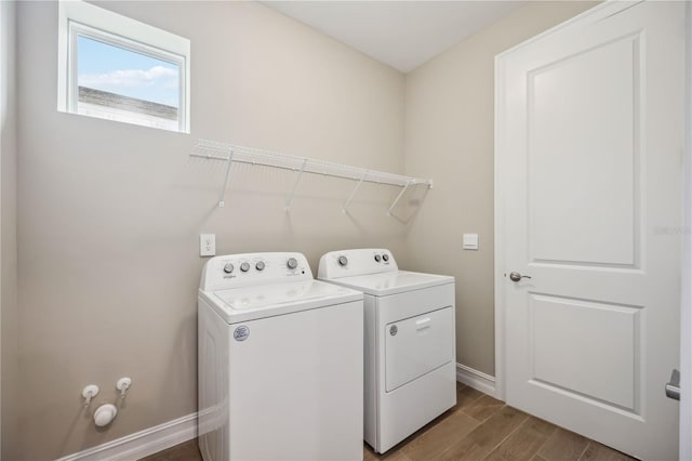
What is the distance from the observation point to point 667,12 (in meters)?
1.38

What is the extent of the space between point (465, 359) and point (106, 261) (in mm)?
2365

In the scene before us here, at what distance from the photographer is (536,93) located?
1.82 m

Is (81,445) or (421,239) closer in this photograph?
(81,445)

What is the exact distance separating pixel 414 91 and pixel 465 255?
5.03 feet

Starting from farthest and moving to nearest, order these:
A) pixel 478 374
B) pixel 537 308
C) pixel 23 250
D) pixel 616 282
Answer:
pixel 478 374
pixel 537 308
pixel 616 282
pixel 23 250

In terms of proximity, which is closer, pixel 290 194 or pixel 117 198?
pixel 117 198

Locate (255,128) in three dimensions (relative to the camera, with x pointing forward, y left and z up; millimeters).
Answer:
(1862, 573, 649)

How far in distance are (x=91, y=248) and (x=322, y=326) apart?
115cm

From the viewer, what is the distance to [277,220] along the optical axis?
1.95 m

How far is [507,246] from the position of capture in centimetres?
194

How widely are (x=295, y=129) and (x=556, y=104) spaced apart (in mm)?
1619

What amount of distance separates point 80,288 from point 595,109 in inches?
108

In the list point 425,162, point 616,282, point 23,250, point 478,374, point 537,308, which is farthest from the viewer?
point 425,162

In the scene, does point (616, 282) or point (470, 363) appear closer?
point (616, 282)

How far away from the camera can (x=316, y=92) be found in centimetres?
215

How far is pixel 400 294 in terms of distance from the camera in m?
1.57

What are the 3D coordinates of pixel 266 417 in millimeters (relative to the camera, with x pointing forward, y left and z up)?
(1136, 308, -722)

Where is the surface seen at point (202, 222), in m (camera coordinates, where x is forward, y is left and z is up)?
(1.66, 0.81, 0.05)

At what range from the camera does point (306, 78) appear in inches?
82.6

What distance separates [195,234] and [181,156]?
433 millimetres

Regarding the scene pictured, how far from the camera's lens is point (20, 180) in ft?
4.09

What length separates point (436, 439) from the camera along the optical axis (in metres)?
1.61
